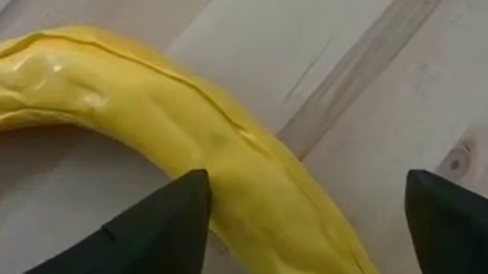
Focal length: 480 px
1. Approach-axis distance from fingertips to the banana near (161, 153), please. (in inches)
0.3 in
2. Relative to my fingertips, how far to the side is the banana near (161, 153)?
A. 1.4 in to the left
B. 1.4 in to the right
A
